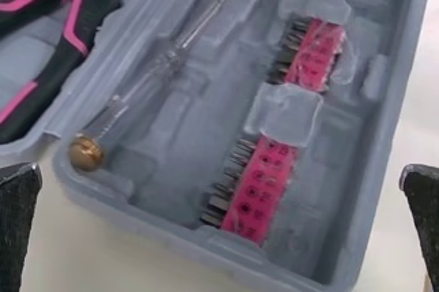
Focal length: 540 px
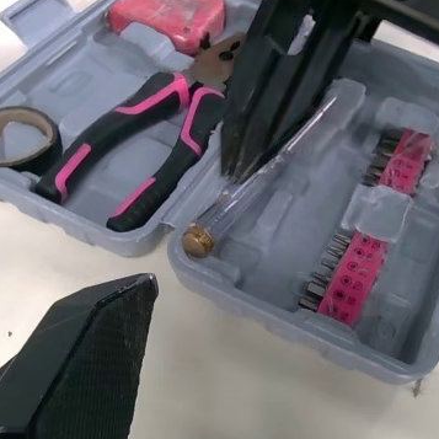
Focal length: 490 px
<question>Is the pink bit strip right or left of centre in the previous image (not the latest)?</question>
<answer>right</answer>
